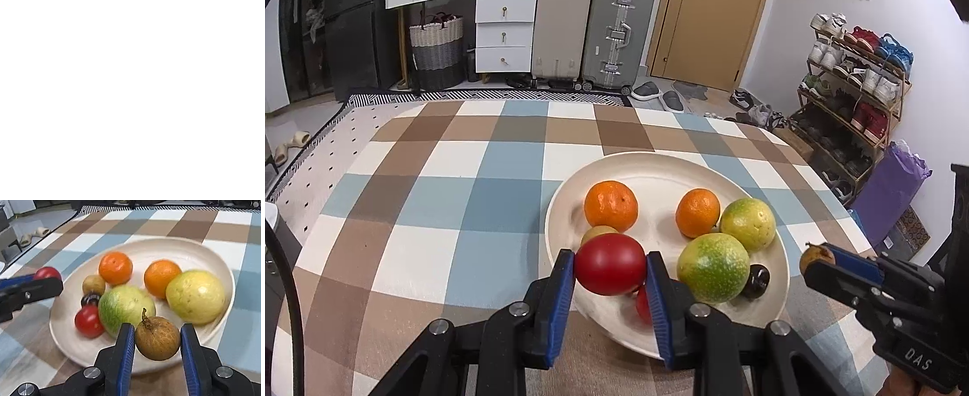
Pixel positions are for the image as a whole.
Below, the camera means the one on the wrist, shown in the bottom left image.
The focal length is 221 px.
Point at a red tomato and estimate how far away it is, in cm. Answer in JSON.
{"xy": [89, 322], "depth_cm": 21.6}
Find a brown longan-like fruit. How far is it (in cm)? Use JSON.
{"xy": [157, 338], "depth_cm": 11.9}
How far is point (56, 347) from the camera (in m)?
0.233
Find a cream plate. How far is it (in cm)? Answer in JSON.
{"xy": [74, 345], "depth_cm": 21.6}
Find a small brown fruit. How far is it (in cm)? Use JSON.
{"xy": [93, 285], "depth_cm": 26.6}
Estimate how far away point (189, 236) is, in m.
0.374
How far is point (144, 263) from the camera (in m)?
0.323
